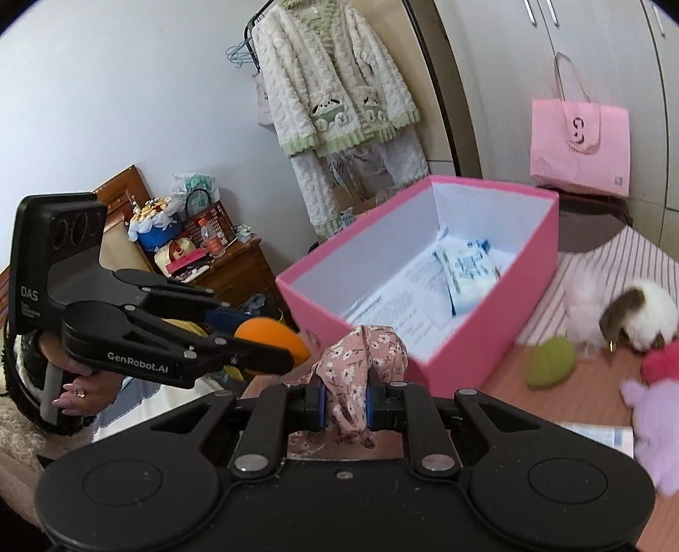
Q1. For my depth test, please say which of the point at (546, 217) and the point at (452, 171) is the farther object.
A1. the point at (452, 171)

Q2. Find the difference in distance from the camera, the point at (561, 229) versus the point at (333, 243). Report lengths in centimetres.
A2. 7 cm

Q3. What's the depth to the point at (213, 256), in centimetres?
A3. 122 cm

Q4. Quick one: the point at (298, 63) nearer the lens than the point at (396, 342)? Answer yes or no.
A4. no

